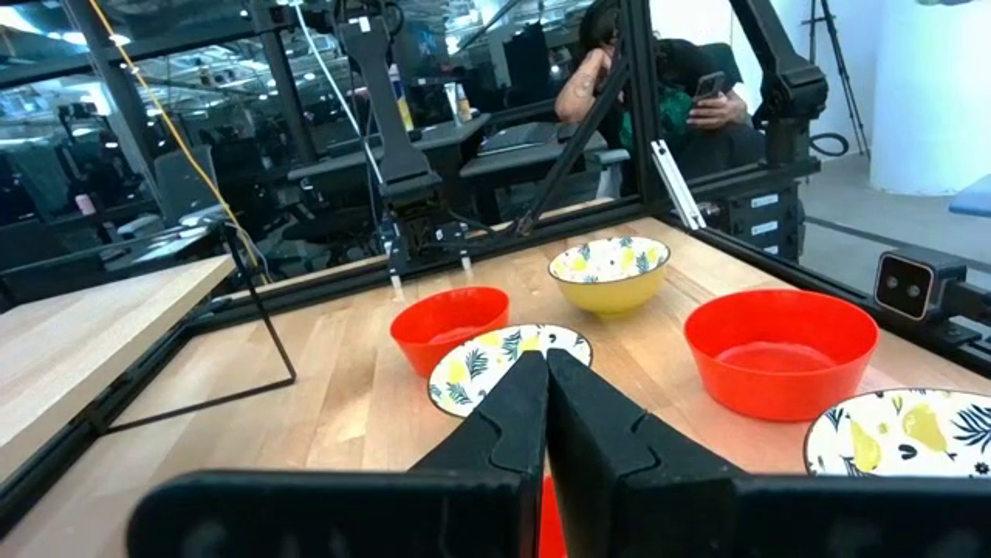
Query: What depth direction, closer to the camera or farther from it, takes the red mini bowl located at column 782, row 343 to the patterned bowl located at column 900, row 433?
Result: closer
Query: Which sideways move, left or right, gets the gripper away from the red mini bowl located at column 782, row 343?
Result: left
Query: In this photo, is the patterned bowl located at column 900, row 433 on the left or the right side of the gripper?
Result: right
Query: Which direction in the image, down or up, should the patterned bowl located at column 900, row 433 be moved toward the red mini bowl located at column 782, row 343?
Result: up
